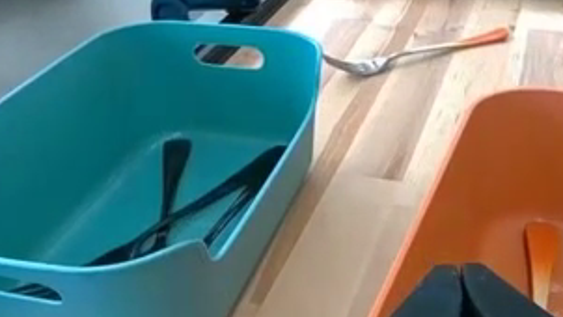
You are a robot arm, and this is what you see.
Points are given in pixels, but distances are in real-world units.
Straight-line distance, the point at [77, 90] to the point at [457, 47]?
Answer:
30.1 centimeters.
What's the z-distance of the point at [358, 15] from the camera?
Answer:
59.0 centimeters.
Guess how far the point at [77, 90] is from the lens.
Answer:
38.5 centimeters.
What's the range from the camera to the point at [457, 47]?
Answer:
51.1 centimeters.
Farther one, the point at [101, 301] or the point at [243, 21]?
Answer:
The point at [243, 21].
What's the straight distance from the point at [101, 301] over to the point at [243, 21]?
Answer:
36.9 centimeters.
